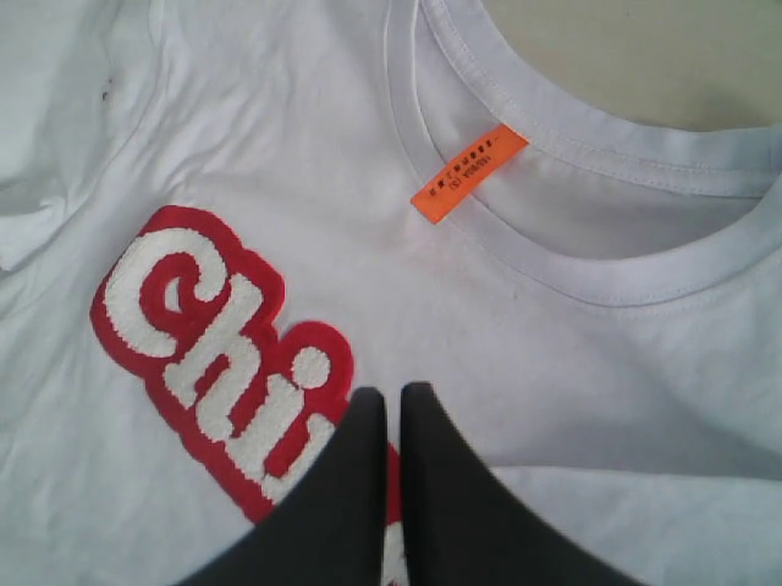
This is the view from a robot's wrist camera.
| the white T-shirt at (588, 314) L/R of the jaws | right |
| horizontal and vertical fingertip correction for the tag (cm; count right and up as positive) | [+3.0, +2.6] |
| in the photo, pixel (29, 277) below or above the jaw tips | above |
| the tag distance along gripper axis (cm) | 13.3 |
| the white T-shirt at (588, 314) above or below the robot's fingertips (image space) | above |
